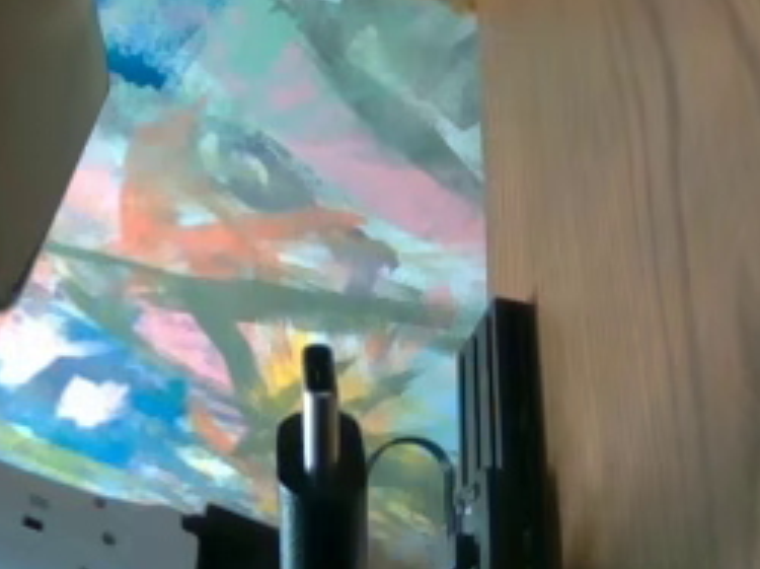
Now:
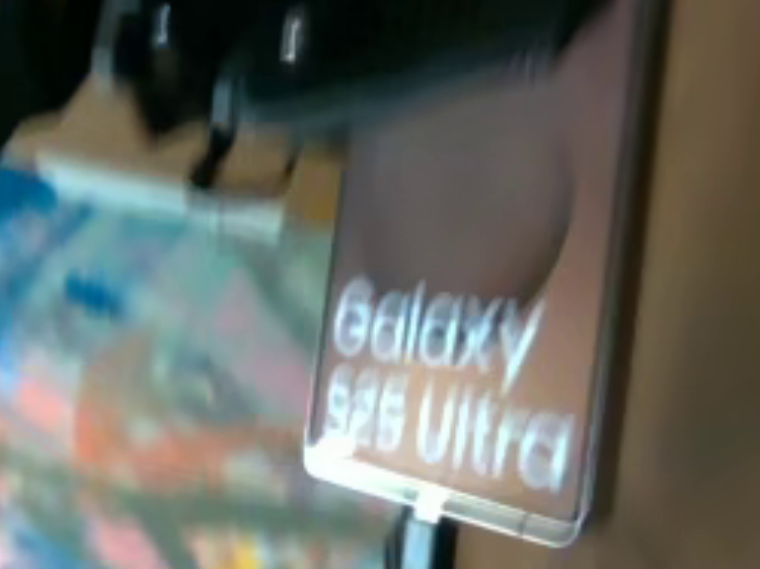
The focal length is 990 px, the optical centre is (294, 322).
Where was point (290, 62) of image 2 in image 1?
moved
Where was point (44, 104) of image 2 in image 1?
moved
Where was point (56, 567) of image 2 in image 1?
[107, 349]
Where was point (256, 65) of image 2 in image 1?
moved
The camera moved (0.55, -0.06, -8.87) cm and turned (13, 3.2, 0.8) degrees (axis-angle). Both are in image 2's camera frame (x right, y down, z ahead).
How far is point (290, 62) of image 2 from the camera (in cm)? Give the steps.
Match in image 1: it moved, so can't triangulate
Depth by eye ~ 20.2 cm
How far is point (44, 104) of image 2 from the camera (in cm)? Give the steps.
Match in image 1: it moved, so can't triangulate
Depth by eye ~ 29.7 cm
